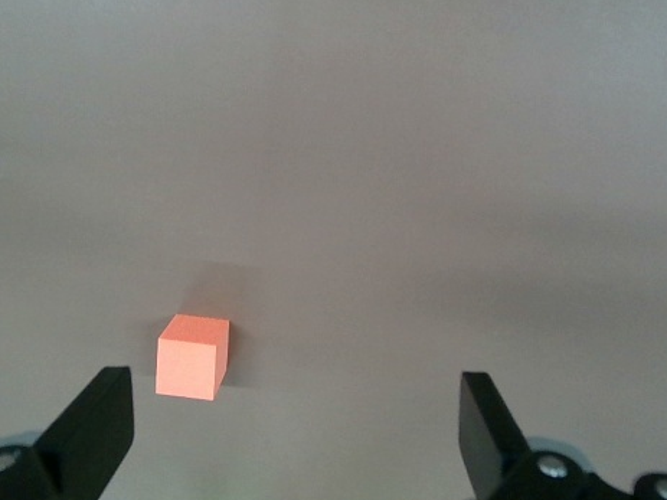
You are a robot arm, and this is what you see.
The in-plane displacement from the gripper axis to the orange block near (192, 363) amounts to 13.3 cm left and 17.4 cm down.
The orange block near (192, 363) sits 44.2 cm from the gripper's fingertips.
